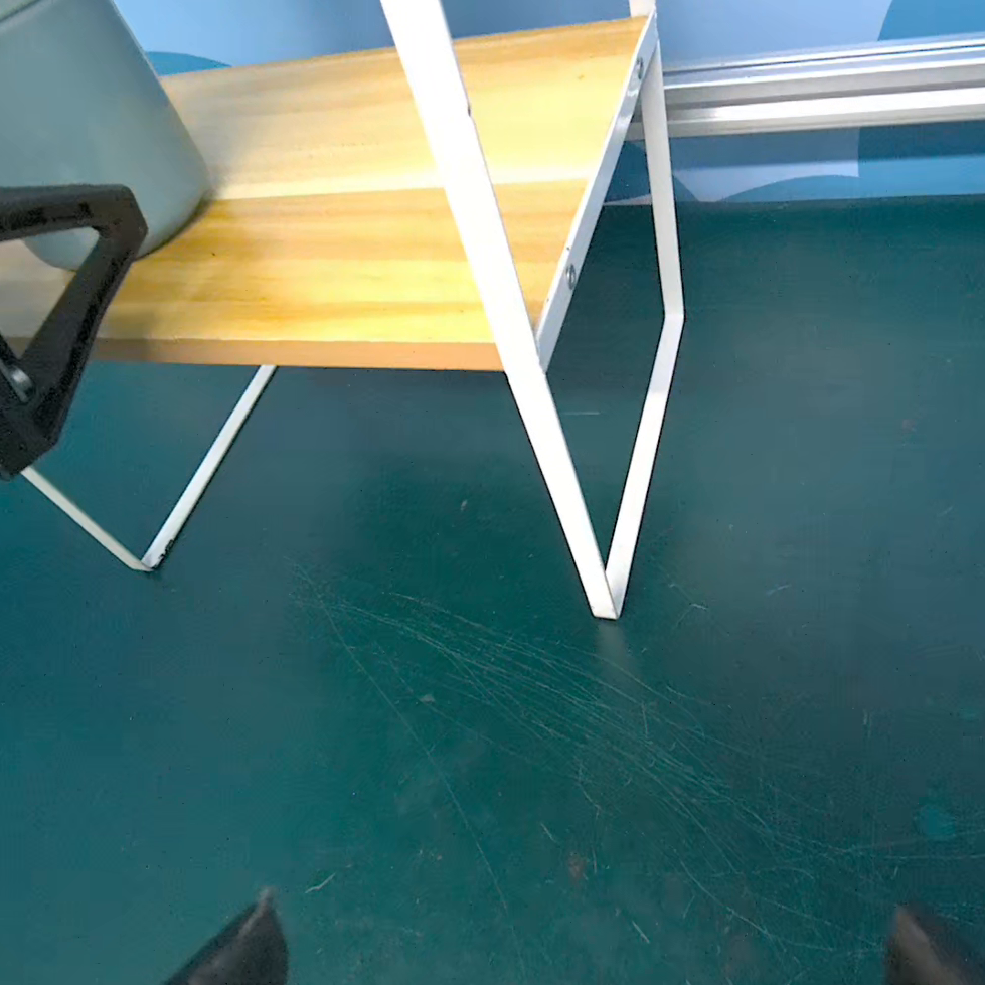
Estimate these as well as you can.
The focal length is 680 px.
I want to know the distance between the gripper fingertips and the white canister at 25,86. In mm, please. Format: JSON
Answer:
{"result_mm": 289}
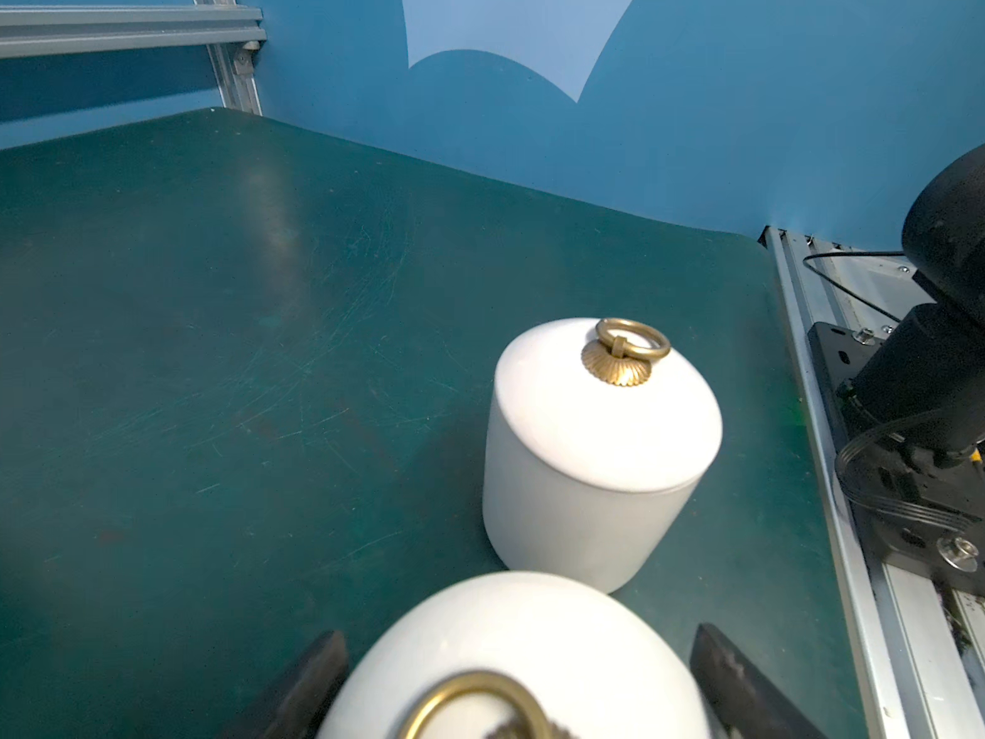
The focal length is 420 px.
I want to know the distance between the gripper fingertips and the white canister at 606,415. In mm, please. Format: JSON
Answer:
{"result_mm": 59}
